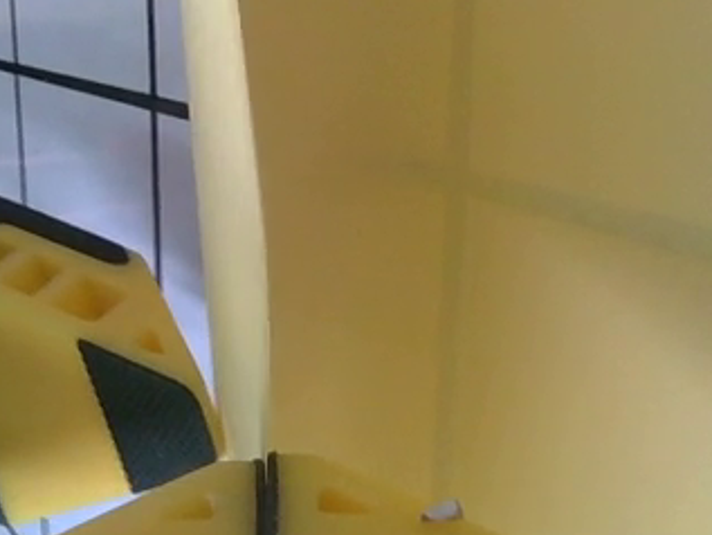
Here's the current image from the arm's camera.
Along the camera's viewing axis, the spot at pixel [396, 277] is 15 cm out.
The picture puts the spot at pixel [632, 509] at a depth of 12 cm.
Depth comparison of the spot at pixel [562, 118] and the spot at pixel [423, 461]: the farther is the spot at pixel [423, 461].
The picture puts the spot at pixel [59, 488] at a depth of 15 cm.
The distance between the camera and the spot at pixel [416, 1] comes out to 14 cm.
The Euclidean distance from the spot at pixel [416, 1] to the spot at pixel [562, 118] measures 3 cm.
